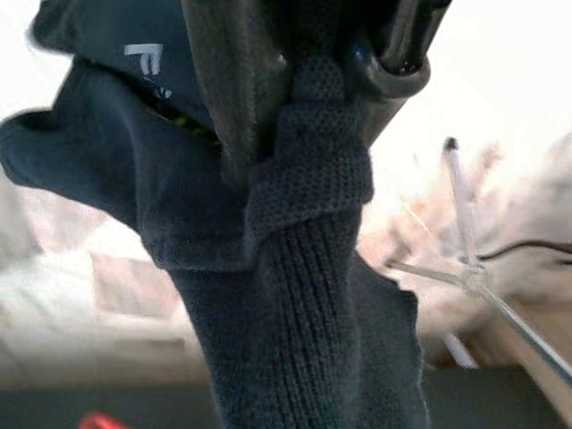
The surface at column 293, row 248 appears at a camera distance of 0.060 m.
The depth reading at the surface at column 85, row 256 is 0.974 m.
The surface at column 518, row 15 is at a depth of 0.771 m.
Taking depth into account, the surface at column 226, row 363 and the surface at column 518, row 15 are 0.990 m apart.
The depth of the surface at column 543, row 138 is 0.984 m.
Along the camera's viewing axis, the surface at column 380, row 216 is 1.061 m out.
